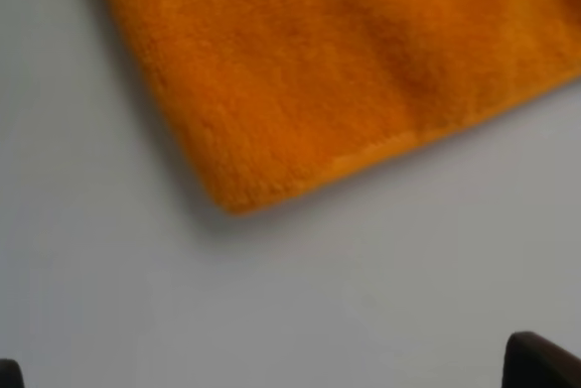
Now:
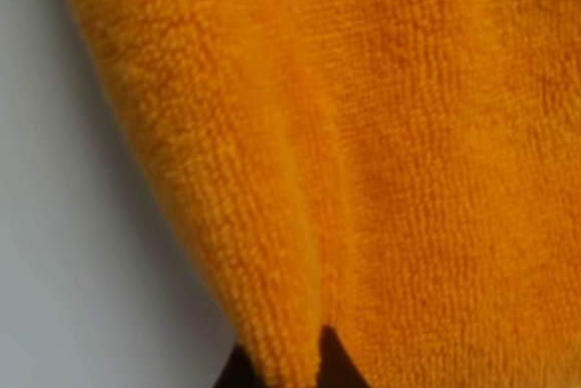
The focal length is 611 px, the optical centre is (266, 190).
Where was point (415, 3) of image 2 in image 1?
out of view
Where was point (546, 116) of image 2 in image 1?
out of view
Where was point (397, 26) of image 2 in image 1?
out of view
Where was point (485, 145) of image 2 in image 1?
out of view
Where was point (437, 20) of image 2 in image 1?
out of view
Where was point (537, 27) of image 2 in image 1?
out of view
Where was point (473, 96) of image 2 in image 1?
out of view
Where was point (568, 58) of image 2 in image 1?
out of view
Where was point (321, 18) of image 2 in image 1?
out of view
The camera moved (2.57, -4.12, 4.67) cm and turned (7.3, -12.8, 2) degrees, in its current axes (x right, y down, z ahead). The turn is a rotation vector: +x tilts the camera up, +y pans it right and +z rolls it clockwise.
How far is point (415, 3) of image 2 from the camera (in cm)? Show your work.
Match in image 1: out of view, so can't triangulate
Depth by eye ≈ 12.1 cm
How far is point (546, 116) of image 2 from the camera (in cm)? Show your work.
Match in image 1: out of view, so can't triangulate
Depth by eye ≈ 13.4 cm
